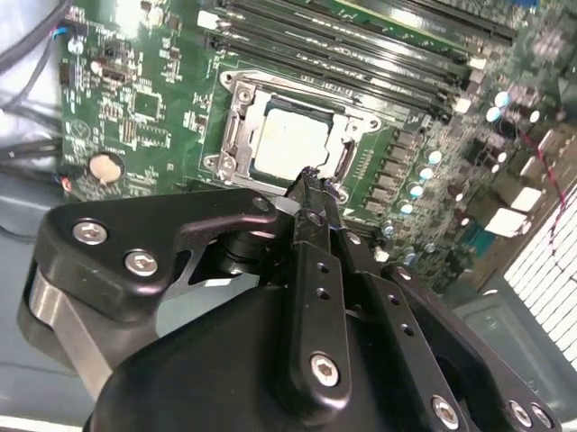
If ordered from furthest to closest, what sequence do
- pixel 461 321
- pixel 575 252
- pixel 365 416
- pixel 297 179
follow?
1. pixel 575 252
2. pixel 297 179
3. pixel 461 321
4. pixel 365 416

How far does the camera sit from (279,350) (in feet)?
0.23

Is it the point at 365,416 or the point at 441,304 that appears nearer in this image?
the point at 365,416

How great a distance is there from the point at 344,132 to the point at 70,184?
18.1 cm

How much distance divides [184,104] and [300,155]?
7.8 cm

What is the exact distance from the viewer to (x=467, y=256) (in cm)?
27.3

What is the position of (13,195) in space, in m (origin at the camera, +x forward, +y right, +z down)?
(0.250, -0.193, -0.013)

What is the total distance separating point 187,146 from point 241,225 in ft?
0.49

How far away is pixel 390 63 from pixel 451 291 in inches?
7.28

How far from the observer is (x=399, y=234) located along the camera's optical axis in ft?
0.89

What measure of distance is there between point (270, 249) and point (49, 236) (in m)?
0.06

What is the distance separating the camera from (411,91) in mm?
214

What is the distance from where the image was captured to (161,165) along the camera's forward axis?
0.790 feet

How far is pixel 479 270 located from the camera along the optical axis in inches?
10.25

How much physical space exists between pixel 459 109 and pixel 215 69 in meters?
0.14

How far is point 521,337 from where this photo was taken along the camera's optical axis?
209 mm

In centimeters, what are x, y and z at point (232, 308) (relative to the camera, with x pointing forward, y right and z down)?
(7.6, -1.2, 2.0)

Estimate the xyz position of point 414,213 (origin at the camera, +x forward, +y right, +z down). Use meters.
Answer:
(0.261, 0.093, 0.000)

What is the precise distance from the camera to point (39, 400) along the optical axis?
144mm

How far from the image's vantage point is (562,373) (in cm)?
18.7

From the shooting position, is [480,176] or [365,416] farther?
[480,176]

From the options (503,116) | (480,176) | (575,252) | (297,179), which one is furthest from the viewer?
(480,176)
